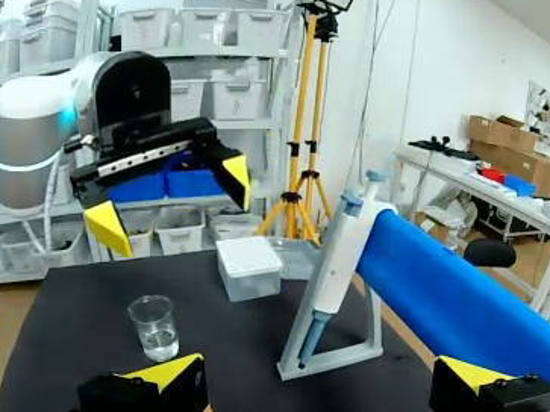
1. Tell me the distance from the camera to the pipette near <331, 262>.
around 28.9 cm
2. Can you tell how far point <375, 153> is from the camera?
around 270.5 cm
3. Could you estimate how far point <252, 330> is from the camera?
around 49.7 cm
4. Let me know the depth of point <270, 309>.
around 55.1 cm
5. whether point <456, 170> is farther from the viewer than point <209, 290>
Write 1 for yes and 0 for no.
1
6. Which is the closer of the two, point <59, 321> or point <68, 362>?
point <68, 362>
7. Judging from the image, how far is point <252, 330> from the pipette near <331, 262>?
around 27.3 cm
